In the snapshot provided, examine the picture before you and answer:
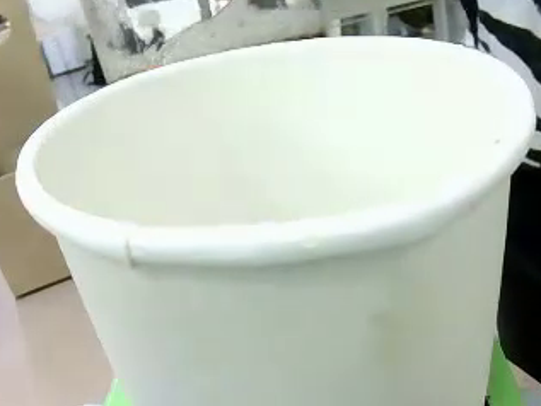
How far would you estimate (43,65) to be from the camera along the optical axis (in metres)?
0.476

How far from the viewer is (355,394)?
80 millimetres

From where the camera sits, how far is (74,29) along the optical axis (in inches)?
217.65

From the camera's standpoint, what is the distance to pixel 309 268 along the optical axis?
6.9 cm

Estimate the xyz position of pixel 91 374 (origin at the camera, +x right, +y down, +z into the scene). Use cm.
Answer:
(-10.6, 10.2, 35.0)

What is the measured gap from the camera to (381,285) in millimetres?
72

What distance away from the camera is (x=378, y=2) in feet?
5.314

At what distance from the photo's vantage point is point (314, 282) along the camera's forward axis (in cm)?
7.0

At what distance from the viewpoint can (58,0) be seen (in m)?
5.780

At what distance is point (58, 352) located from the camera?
37.3 centimetres
